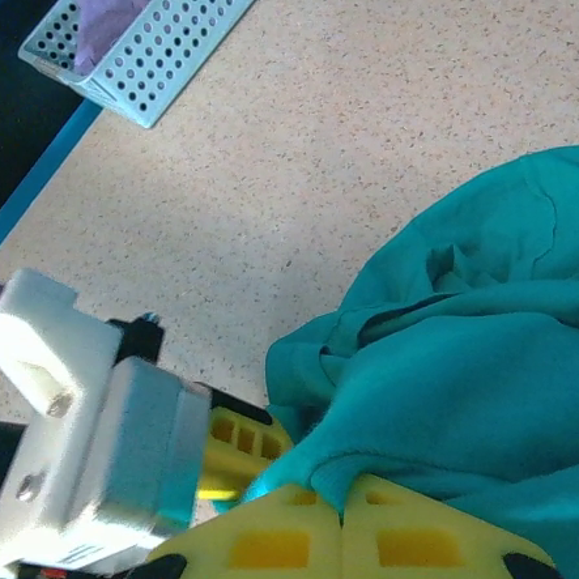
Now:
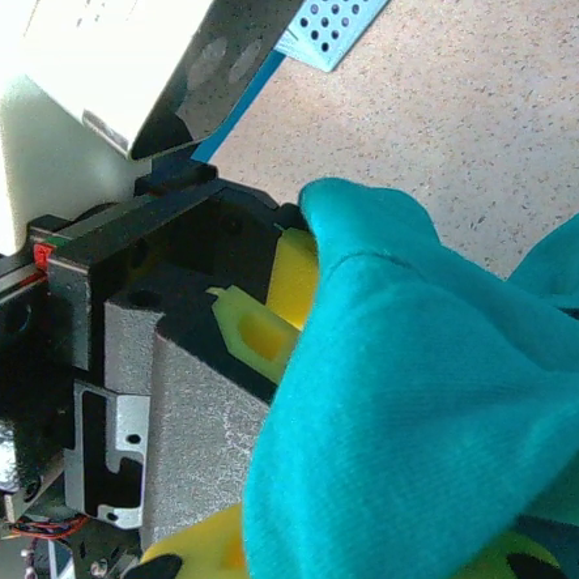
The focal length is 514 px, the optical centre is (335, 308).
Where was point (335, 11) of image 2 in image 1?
[150, 76]
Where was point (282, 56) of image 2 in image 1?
[100, 109]
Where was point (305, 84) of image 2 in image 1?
[126, 138]
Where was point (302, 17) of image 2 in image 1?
[119, 80]
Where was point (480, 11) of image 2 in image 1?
[277, 88]
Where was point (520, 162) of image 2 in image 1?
[315, 217]
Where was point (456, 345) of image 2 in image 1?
moved
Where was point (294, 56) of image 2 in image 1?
[112, 110]
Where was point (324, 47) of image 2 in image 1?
[142, 107]
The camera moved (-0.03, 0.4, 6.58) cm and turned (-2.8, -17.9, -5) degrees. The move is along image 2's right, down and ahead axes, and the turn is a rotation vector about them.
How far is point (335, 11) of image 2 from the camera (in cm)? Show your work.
In image 1: (150, 76)
Lens distortion: small
With the camera's turn undone = (150, 76) rotated by (2.8, 17.9, 5) degrees = (337, 51)
Parallax in y = 51 - 11 = 40 px
Pixels from centre = 51 - 308 = -257 px
Depth = (focal length * move down - pixels from centre * move ahead) / parallax = (514 * 0.4 - (-257) * 6.58) / 40 = (205.6 - (-1691.06)) / 40 = 1896.66 / 40 = 47.4 cm
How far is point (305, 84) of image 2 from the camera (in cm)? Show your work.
In image 1: (126, 138)
Lens distortion: small
With the camera's turn undone = (126, 138) rotated by (2.8, 17.9, 5) degrees = (310, 112)
Parallax in y = 112 - 84 = 28 px
Pixels from centre = 112 - 308 = -196 px
Depth = (focal length * move down - pixels from centre * move ahead) / parallax = (514 * 0.4 - (-196) * 6.58) / 28 = (205.6 - (-1289.68)) / 28 = 1495.28 / 28 = 53.4 cm
